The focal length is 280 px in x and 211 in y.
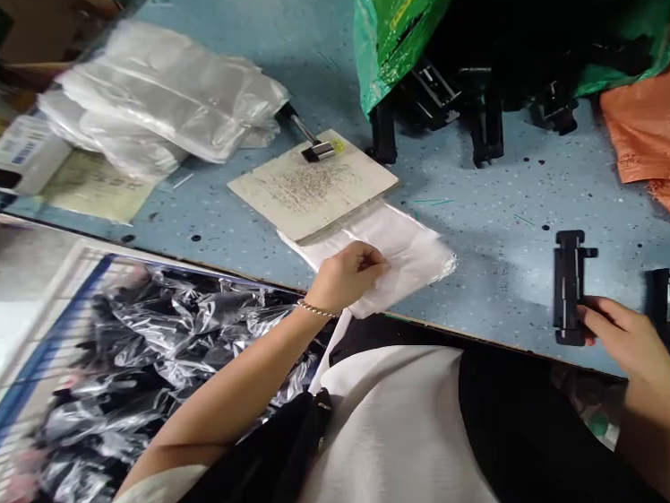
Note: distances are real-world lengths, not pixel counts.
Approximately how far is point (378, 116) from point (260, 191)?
0.730 ft

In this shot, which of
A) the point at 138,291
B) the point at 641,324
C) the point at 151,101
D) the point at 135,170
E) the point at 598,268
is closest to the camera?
the point at 641,324

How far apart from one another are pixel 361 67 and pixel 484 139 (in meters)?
0.231

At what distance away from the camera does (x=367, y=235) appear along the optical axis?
41.7cm

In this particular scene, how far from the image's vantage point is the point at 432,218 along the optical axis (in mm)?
414

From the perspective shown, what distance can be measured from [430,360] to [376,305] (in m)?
0.154

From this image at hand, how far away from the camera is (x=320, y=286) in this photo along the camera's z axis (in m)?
0.340

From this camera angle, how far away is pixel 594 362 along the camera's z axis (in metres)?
0.301

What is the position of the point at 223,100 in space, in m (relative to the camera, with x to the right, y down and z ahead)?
(-0.136, -0.262, 0.457)

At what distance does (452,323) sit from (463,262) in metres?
0.118

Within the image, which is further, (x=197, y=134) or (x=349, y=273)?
(x=197, y=134)

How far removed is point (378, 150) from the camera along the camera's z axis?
0.423m

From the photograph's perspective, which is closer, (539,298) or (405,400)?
(405,400)

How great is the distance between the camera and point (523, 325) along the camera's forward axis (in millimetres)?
341

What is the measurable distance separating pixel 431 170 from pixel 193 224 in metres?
0.371

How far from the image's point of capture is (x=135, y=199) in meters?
0.526

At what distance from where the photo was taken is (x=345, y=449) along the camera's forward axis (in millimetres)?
222

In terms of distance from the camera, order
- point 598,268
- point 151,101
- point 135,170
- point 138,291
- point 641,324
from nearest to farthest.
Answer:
point 641,324, point 598,268, point 151,101, point 135,170, point 138,291

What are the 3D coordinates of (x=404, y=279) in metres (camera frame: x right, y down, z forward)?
(0.098, 0.053, 0.391)

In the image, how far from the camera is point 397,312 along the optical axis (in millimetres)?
387

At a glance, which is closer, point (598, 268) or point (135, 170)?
point (598, 268)

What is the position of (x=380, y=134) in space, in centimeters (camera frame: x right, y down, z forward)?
(6.8, -22.2, 42.4)

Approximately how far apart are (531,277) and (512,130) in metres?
0.326
